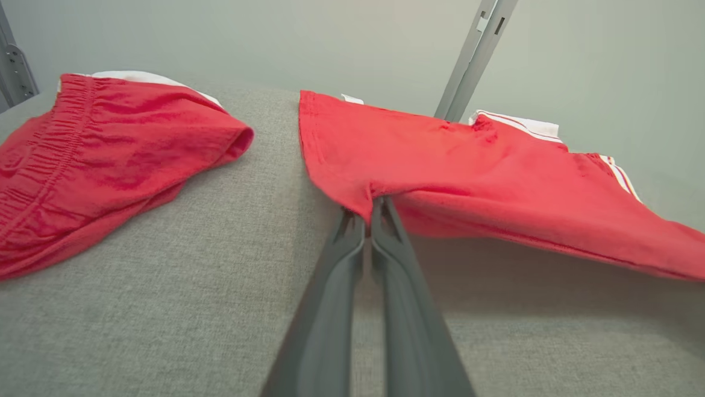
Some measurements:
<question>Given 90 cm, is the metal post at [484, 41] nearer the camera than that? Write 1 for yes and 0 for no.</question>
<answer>1</answer>
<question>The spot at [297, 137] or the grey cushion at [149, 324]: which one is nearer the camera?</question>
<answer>The grey cushion at [149, 324]</answer>
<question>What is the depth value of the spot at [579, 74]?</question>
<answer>68.4 cm</answer>
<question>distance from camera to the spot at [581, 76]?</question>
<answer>68.8 cm</answer>
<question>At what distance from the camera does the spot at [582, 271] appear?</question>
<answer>23.7 cm</answer>
